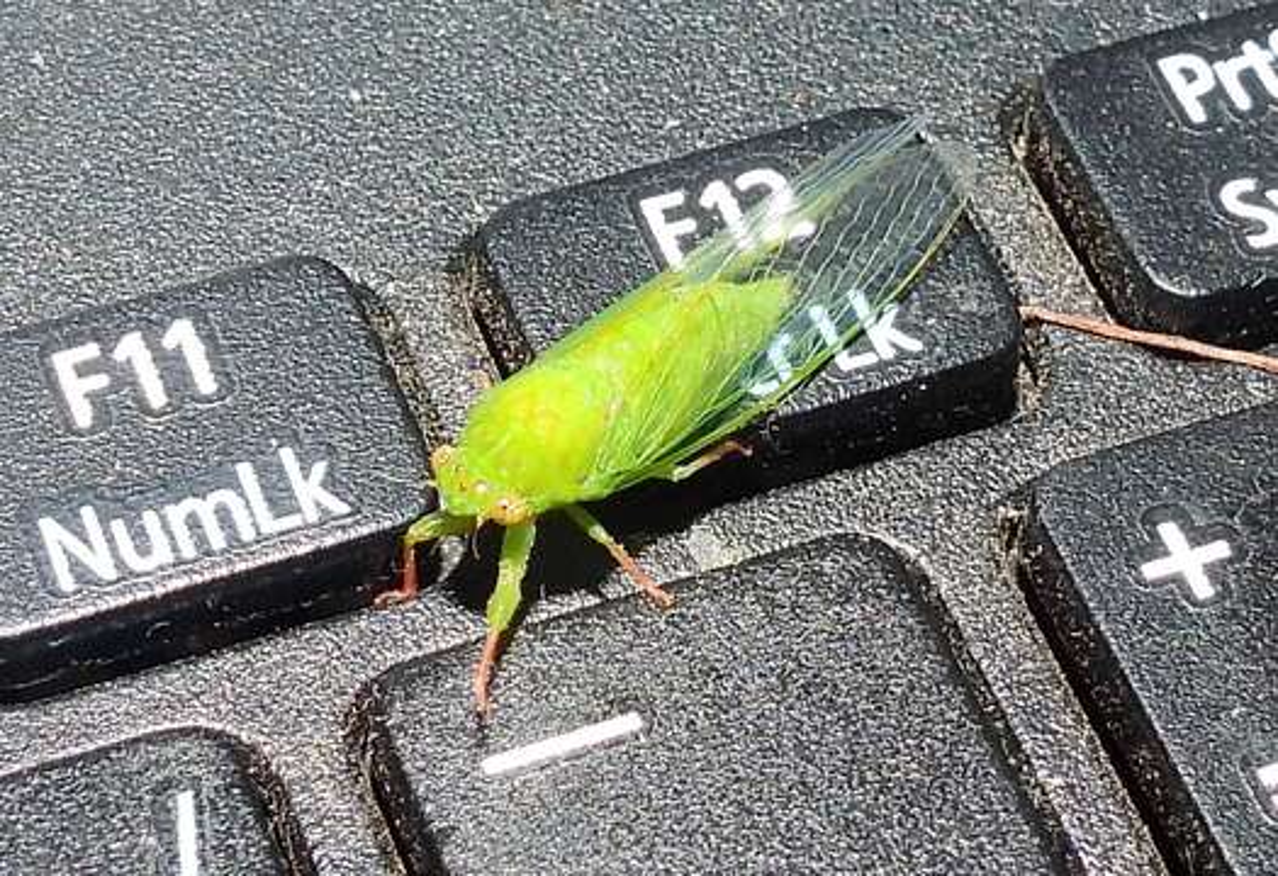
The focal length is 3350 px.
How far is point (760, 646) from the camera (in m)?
0.091
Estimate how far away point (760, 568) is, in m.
0.092
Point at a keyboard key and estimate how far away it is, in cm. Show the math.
Position in the image: (702, 200)
Endpoints: (497, 215), (1013, 366)
Size in the image = √((1013 - 497)² + (366 - 215)²) = 538 px
Real size ≈ 1.5 cm
Distance = focal length · real size / size in the image = 3350 · 1.5 / 538 = 9.3 cm
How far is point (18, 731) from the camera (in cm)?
9.1
